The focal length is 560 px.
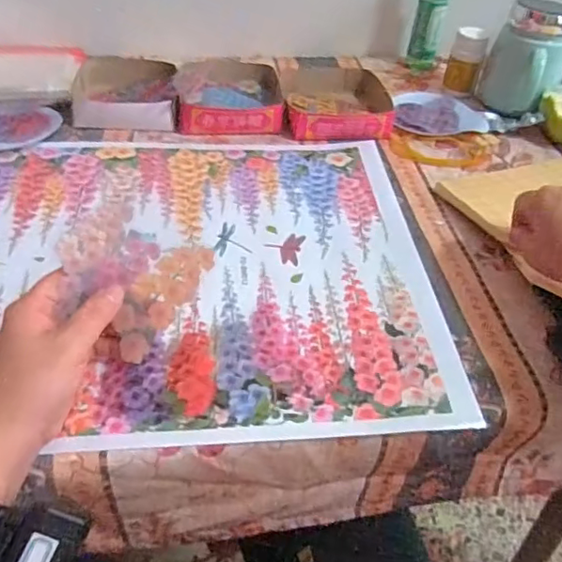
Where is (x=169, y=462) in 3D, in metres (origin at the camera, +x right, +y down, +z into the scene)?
(-0.072, 0.118, 0.368)

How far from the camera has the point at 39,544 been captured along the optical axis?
309mm

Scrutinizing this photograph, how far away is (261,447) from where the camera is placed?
1.234 feet

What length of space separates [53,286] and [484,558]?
3.313 ft

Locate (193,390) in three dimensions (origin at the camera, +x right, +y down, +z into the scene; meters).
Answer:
(-0.058, 0.072, 0.372)

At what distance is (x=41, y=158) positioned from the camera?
22.03 inches

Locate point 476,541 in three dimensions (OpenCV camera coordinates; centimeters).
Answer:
(36.9, 49.0, 107.5)

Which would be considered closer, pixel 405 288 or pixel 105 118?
pixel 405 288

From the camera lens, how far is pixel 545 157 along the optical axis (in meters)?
0.647

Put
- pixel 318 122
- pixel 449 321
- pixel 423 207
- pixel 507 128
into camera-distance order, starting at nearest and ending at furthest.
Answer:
pixel 449 321 < pixel 423 207 < pixel 318 122 < pixel 507 128

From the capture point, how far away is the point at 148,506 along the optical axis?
0.402 m

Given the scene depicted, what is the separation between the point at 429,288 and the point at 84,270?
27.7 cm

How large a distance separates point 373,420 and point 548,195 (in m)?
0.213

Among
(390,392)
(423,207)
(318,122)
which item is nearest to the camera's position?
(390,392)

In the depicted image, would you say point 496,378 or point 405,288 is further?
point 405,288

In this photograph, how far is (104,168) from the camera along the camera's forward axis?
555 mm

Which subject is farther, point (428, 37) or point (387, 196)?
point (428, 37)

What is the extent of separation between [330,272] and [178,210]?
0.157 meters

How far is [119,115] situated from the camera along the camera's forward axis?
1.999 feet

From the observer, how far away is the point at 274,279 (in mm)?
471

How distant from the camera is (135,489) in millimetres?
380

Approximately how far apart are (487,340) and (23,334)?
33.4cm

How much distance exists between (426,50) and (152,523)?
0.691 m
